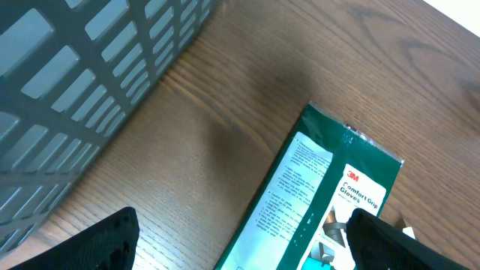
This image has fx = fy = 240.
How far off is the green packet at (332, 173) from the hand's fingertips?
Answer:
Roughly 0.214 m.
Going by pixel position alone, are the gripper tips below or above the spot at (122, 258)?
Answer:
Above.
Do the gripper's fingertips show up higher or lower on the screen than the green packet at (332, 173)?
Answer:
Lower.
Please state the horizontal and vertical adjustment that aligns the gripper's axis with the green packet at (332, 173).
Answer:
0.106 m to the right, 0.091 m down.
